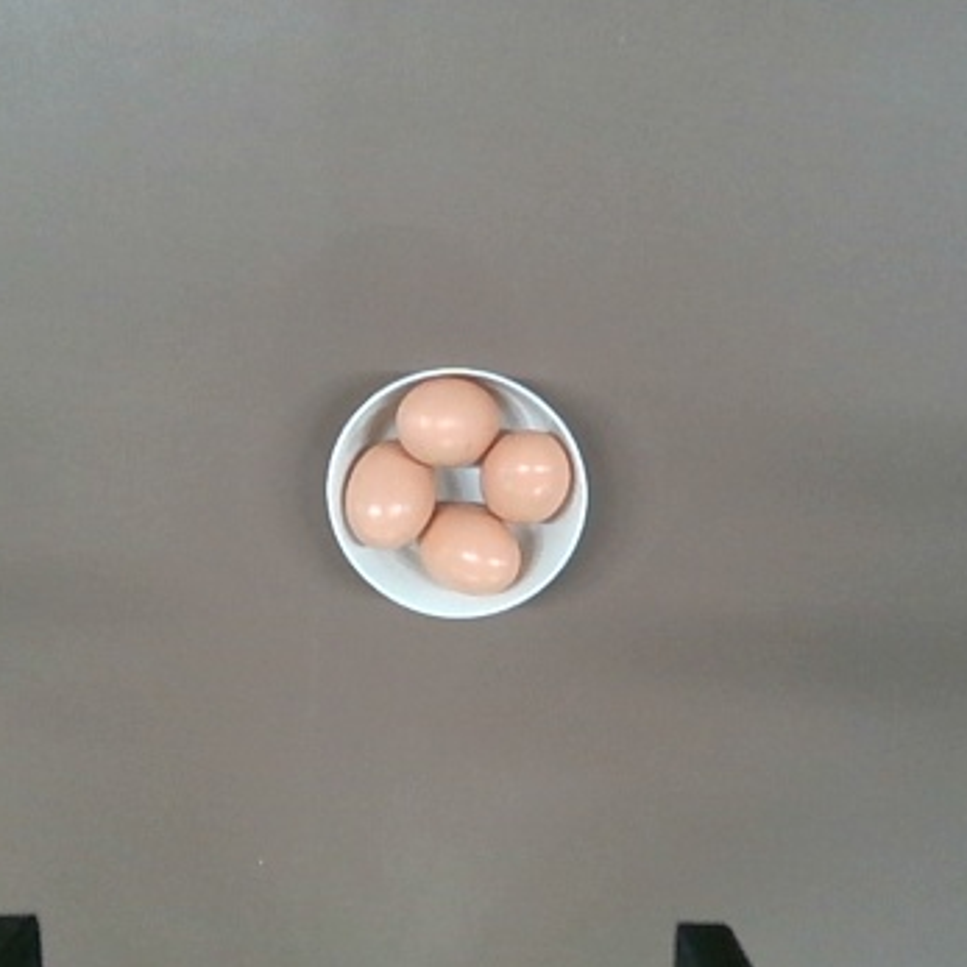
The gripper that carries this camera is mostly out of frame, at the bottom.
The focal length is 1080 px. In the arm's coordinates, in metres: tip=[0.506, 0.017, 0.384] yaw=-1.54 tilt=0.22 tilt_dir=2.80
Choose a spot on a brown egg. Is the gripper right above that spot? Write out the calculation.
Brown egg: at (391, 491)
Going straight down, the gripper lands at: (470, 445)
Gap right in the picture ~ -0.036 m
Gap up in the picture ~ -0.022 m
Picture right, in the arm's axes = (cos(yaw), sin(yaw)) = (cos(-1.54), sin(-1.54)) = (0.031, -1.000)
Picture up, in the arm's axes = (-sin(yaw), cos(yaw)) = (1.000, 0.031)
Move = gap right * picture right + gap up * picture up = -0.036 * (0.031, -1.000) + (-0.022) * (1.000, 0.031) = (-0.023, 0.035) m
New position = tip + move = (0.506, 0.017) + (-0.023, 0.035) = (0.483, 0.052) m
Distance to move = sqrt((-0.023)**2 + 0.035**2) = 0.042 m
Lined up (within 0.02 m)? 0.042 >= 0.02, so no
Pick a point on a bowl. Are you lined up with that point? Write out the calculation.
Bowl: at (391, 569)
Going straight down, the gripper lands at: (470, 445)
Gap right in the picture ~ -0.038 m
Gap up in the picture ~ -0.064 m
Picture right, in the arm's axes = (cos(yaw), sin(yaw)) = (cos(-1.54), sin(-1.54)) = (0.031, -1.000)
Picture up, in the arm's axes = (-sin(yaw), cos(yaw)) = (1.000, 0.031)
Move = gap right * picture right + gap up * picture up = -0.038 * (0.031, -1.000) + (-0.064) * (1.000, 0.031) = (-0.065, 0.036) m
New position = tip + move = (0.506, 0.017) + (-0.065, 0.036) = (0.441, 0.053) m
Distance to move = sqrt((-0.065)**2 + 0.036**2) = 0.074 m
Lined up (within 0.02 m)? 0.074 >= 0.02, so no
